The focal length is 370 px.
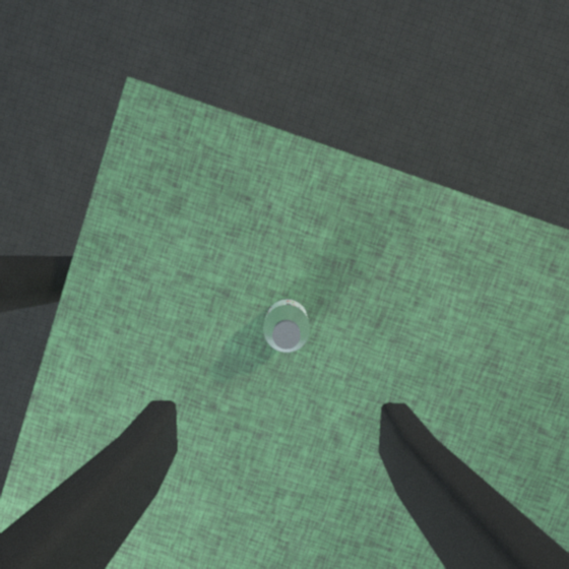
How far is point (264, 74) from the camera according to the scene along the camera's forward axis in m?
1.281

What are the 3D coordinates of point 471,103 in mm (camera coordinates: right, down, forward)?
(651, -630, 1279)

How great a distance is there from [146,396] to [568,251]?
0.613 m

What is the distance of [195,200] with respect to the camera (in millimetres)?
499

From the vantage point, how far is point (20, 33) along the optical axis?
1.282m

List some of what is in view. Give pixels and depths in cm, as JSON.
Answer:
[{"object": "bottle", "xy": [287, 325], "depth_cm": 39.1}]

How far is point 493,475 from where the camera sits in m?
0.521

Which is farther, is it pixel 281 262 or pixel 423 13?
pixel 423 13

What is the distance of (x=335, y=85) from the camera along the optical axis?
128.1 centimetres

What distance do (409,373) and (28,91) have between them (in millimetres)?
1553

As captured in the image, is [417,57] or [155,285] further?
[417,57]

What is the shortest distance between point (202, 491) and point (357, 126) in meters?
1.200

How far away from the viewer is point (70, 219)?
52.19 inches

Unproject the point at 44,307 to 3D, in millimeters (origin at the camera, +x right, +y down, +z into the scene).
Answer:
(-881, 84, 1349)

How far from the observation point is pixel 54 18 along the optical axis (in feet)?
4.192

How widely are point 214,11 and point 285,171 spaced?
1130mm

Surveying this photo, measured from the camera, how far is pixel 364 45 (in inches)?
50.01
